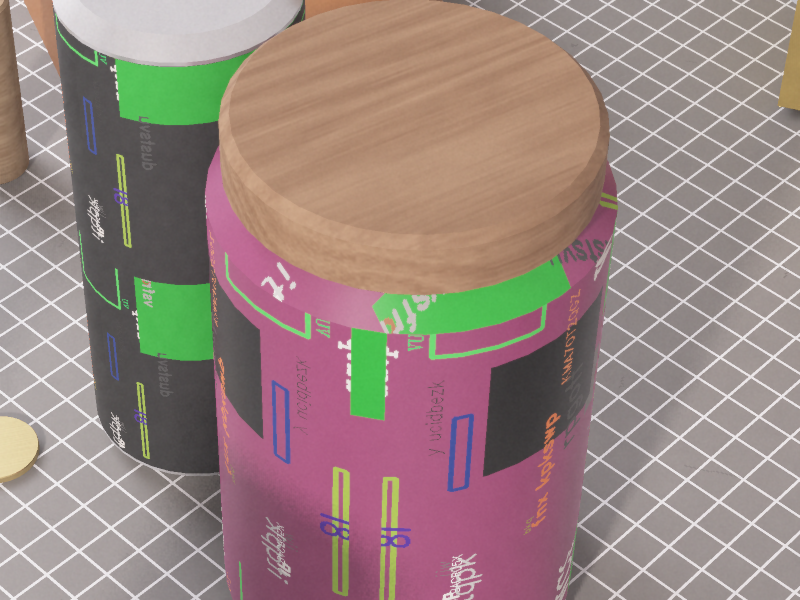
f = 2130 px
viewer distance to the point at (352, 277): 386 mm.
the jar seen at (407, 305) z distance from camera: 390 mm.
the point at (443, 387) z-depth: 400 mm.
estimated 3D distance, the point at (352, 277) to the point at (470, 125): 39 mm.
the point at (378, 140) z-depth: 398 mm.
